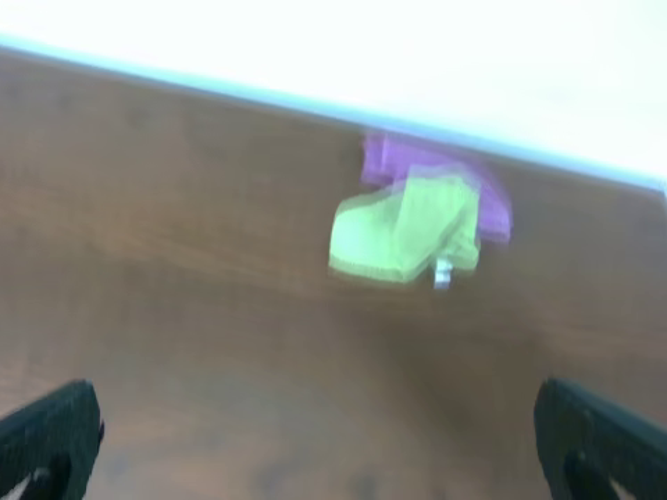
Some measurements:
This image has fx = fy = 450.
Q1. How much distance separates the camera from the surface at (449, 182)?
1: 87.7 centimetres 2: 59.6 centimetres 3: 129.2 centimetres 4: 190.3 centimetres
A1. 2

Q2. the surface at (520, 322) further than 30 centimetres from cam
1: No 2: Yes
A2. 2

Q3. Work out how far the surface at (356, 271) is from the camera's viewpoint.
1: 57.9 centimetres 2: 29.7 centimetres 3: 15.3 centimetres 4: 7.8 centimetres
A3. 1

Q4. Can you tell how far the surface at (453, 64) is from the camera?
1: 212.0 centimetres 2: 67.6 centimetres 3: 375.4 centimetres 4: 119.7 centimetres
A4. 2

Q5. For this image, determine the depth of the surface at (432, 29).
1: 92.6 centimetres 2: 44.6 centimetres 3: 64.3 centimetres
A5. 3

